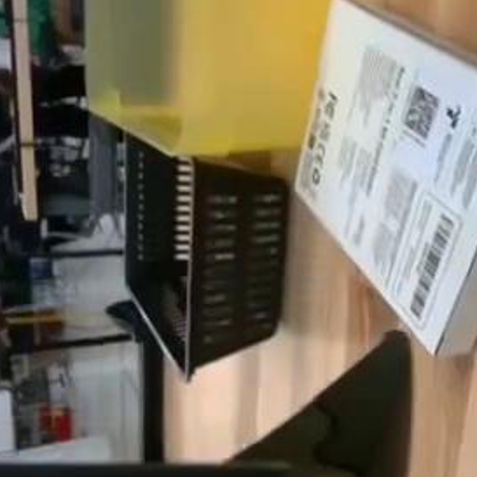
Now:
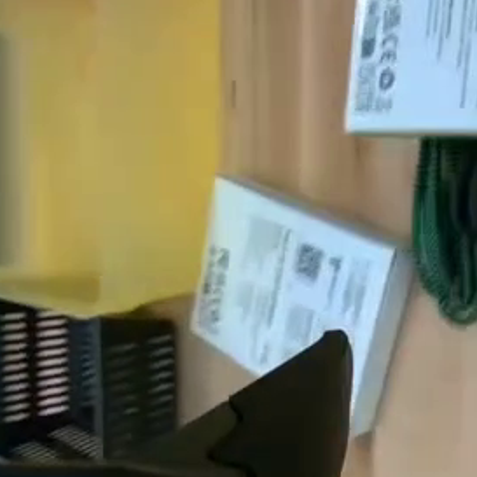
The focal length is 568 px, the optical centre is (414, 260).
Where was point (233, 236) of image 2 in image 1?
[343, 76]
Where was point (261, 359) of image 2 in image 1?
[354, 236]
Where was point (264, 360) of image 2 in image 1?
[357, 239]
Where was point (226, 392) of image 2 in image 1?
[327, 270]
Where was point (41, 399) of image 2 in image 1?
[173, 243]
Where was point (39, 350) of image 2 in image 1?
[175, 195]
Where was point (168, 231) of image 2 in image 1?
[275, 65]
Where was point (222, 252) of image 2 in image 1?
[329, 97]
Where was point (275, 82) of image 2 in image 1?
out of view
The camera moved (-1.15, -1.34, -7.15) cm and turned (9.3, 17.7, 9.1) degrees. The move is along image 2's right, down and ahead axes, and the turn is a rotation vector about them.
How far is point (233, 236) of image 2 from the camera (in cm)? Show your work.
In image 1: (343, 76)
Lens distortion: small
Without the rotation = (343, 76) rotated by (-9.3, -17.7, -9.1) degrees = (135, 190)
Shift in x = 135 − 233 = -98 px
Pixels from centre = 135 − 414 = -279 px
Depth = (focal length × move right − pixels from centre × move ahead) / shift = (568 × (-1.15) − (-279) × (-7.15)) / (-98) = (-653.2 − 1994.85) / (-98) = -2648.05 / (-98) = 27.0 cm
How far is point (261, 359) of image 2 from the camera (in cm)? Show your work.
In image 1: (354, 236)
Lens distortion: small
Without the rotation = (354, 236) rotated by (-9.3, -17.7, -9.1) degrees = (168, 357)
Shift in x = 168 − 261 = -93 px
Pixels from centre = 168 − 414 = -246 px
Depth = (focal length × move right − pixels from centre × move ahead) / shift = (568 × (-1.15) − (-246) × (-7.15)) / (-93) = (-653.2 − 1758.9) / (-93) = -2412.1 / (-93) = 25.9 cm
